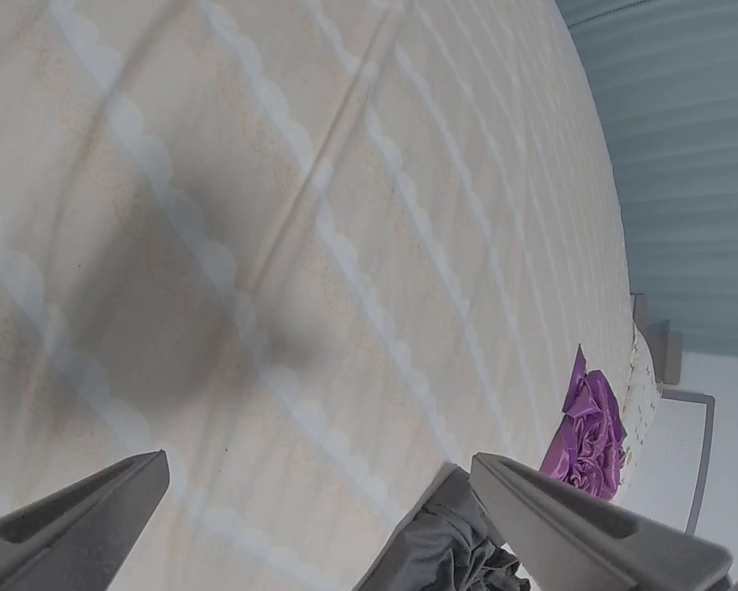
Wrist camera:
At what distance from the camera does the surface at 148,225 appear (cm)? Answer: 11.9
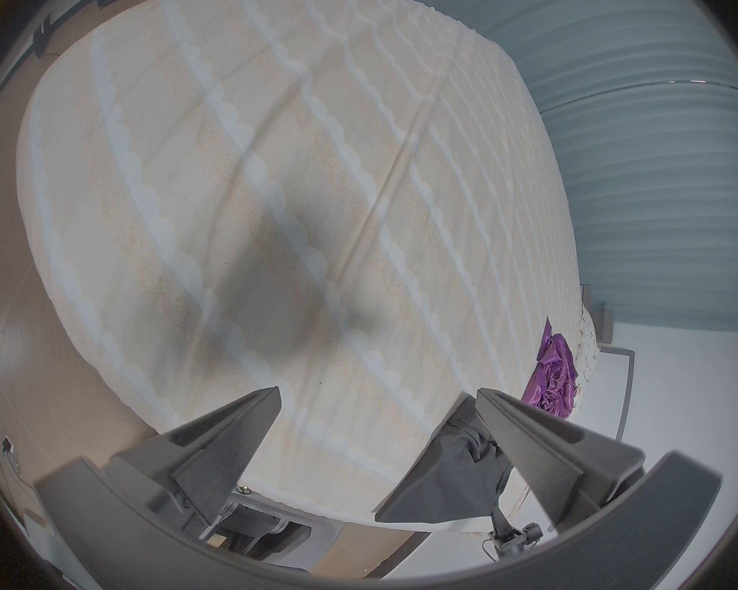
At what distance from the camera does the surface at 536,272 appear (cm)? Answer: 41.7
